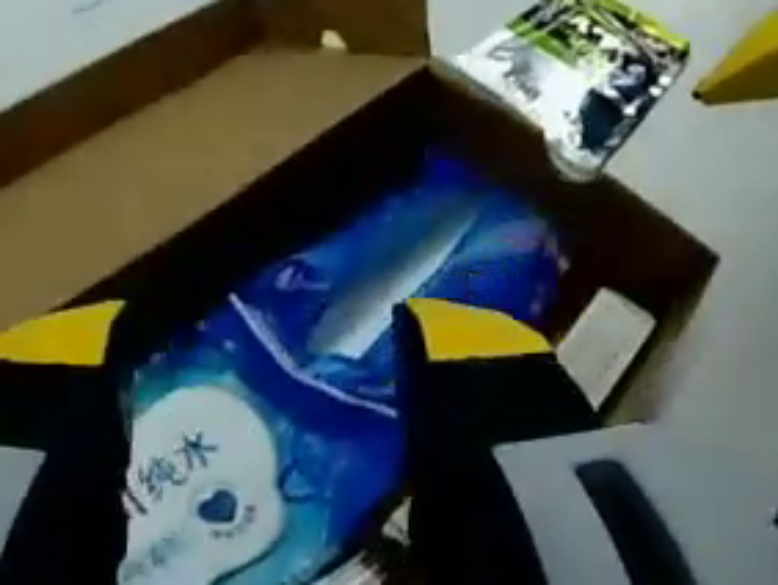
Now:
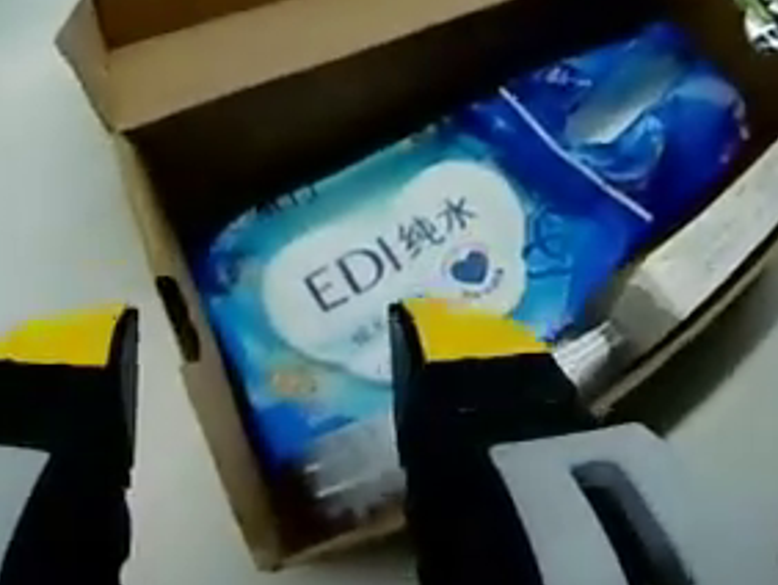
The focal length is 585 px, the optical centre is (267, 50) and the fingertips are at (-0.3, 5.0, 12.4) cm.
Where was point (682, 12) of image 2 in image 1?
[468, 134]
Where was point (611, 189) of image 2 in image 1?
[368, 403]
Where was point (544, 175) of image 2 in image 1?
[290, 392]
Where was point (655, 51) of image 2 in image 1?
[436, 190]
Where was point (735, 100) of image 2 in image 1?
[543, 237]
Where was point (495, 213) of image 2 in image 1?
[239, 443]
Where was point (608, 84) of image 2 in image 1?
[368, 259]
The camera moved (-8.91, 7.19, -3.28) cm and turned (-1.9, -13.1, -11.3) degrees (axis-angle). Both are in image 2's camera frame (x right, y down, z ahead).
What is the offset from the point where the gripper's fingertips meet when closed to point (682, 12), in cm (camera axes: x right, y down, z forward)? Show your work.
Same point in image 1: (468, 134)
Lens distortion: too large to triangulate
Depth ≈ 25.3 cm
Right of the camera ≈ 22.1 cm
Down from the camera ≈ -2.0 cm
Offset = (right, down, depth) - fingertips = (22.1, -2.0, 25.3) - (-0.3, 5.0, 12.4) = (22.4, -7.0, 12.9) cm
Between the fingers? no
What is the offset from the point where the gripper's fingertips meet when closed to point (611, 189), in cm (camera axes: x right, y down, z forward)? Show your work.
Same point in image 1: (368, 403)
Lens distortion: too large to triangulate
Depth ≈ 20.5 cm
Right of the camera ≈ 14.1 cm
Down from the camera ≈ 5.7 cm
Offset = (right, down, depth) - fingertips = (14.1, 5.7, 20.5) - (-0.3, 5.0, 12.4) = (14.4, 0.7, 8.1) cm
Between the fingers? no
